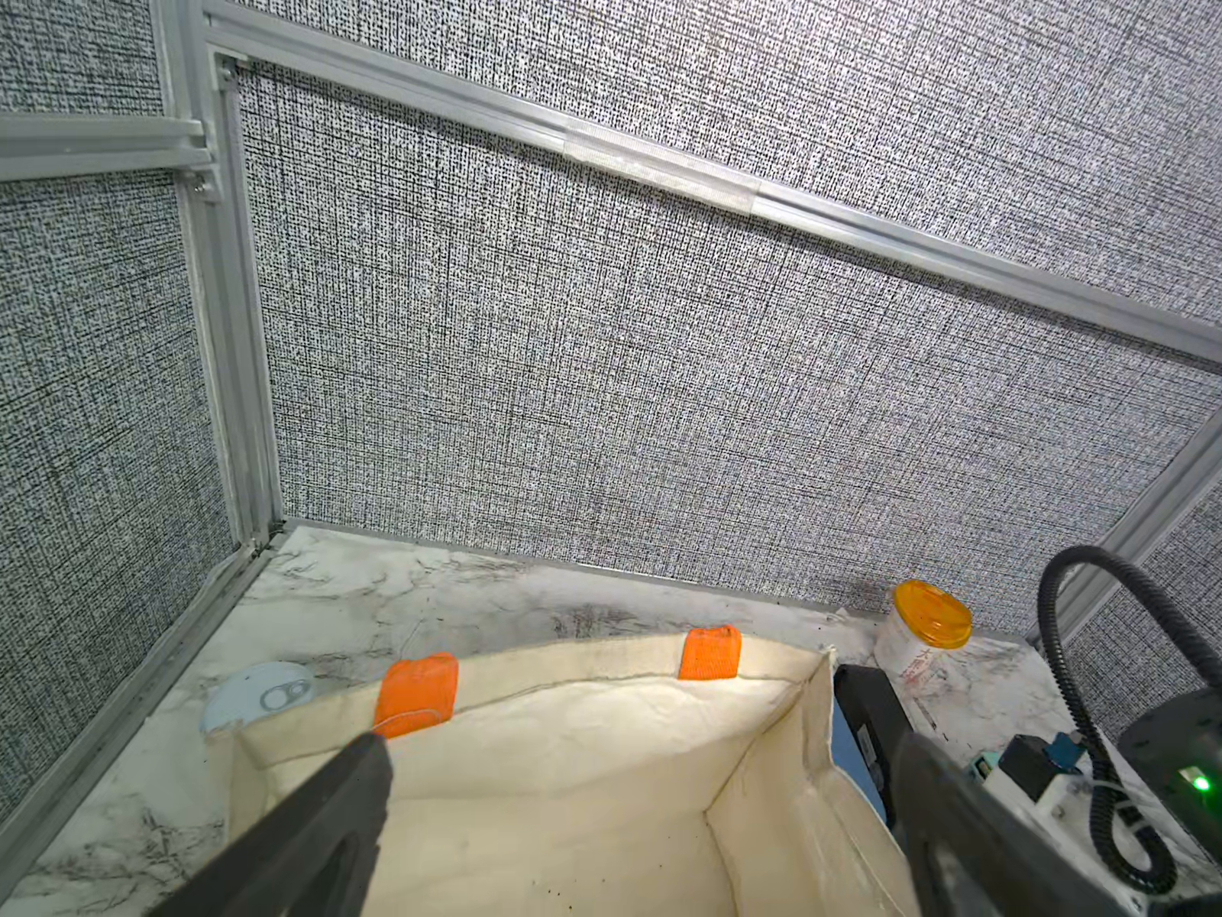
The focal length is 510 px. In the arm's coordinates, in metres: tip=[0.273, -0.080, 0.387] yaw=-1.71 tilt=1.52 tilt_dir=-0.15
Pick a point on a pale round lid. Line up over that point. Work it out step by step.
Pale round lid: at (257, 696)
Going straight down, the gripper lands: below the picture
Offset right in the picture ≈ -0.217 m
Offset up in the picture ≈ 0.206 m
Picture right, in the arm's axes = (cos(yaw), sin(yaw)) = (cos(-1.71), sin(-1.71)) = (-0.139, -0.990)
Picture up, in the arm's axes = (-sin(yaw), cos(yaw)) = (0.990, -0.139)
Move = offset right * picture right + offset up * picture up = -0.217 * (-0.139, -0.990) + 0.206 * (0.990, -0.139) = (0.234, 0.186) m
Target = tip + move = (0.273, -0.080) + (0.234, 0.186) = (0.507, 0.106) m
Distance to move = sqrt(0.234^2 + 0.186^2) = 0.299 m
Lined up already (within 0.02 m)? 0.299 >= 0.02, so no
